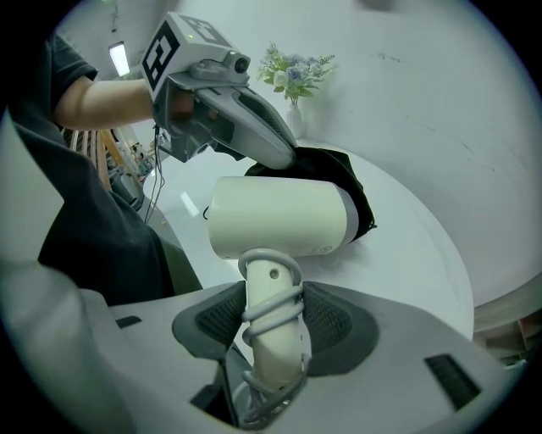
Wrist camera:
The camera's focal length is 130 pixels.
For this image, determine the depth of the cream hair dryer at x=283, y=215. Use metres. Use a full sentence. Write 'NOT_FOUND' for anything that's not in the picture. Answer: In this image, the depth of the cream hair dryer at x=283, y=215 is roughly 0.099 metres.
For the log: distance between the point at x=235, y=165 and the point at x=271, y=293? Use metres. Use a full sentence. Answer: The point at x=235, y=165 and the point at x=271, y=293 sit about 0.350 metres from each other.
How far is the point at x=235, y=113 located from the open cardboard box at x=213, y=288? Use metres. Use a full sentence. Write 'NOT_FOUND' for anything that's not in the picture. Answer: NOT_FOUND
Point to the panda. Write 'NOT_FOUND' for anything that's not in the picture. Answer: NOT_FOUND
